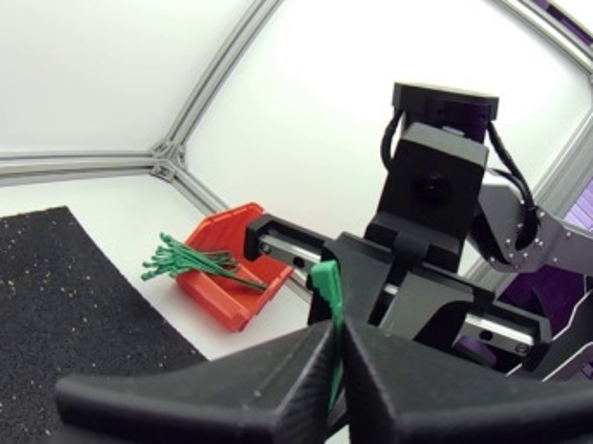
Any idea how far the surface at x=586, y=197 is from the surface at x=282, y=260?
266.8 cm.
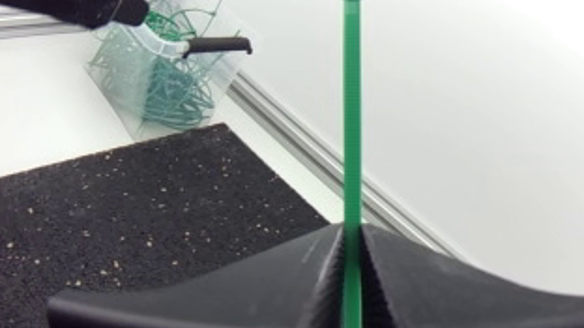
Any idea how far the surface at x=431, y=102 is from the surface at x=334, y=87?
17.3 cm.
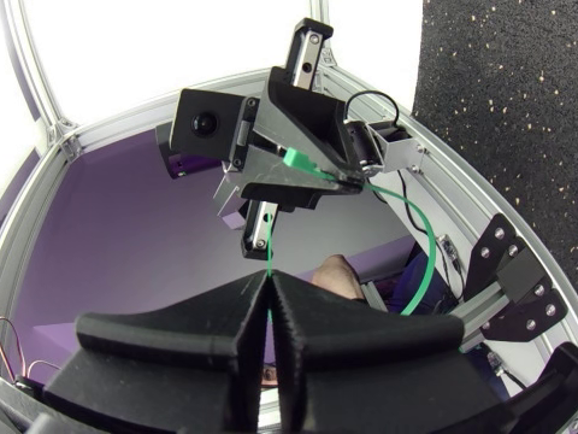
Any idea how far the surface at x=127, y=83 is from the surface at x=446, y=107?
69.6 cm.
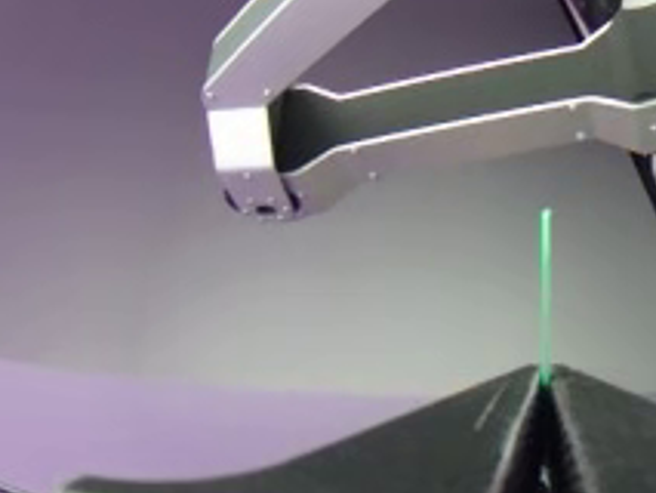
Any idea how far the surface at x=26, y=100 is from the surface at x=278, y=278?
103.6 cm.
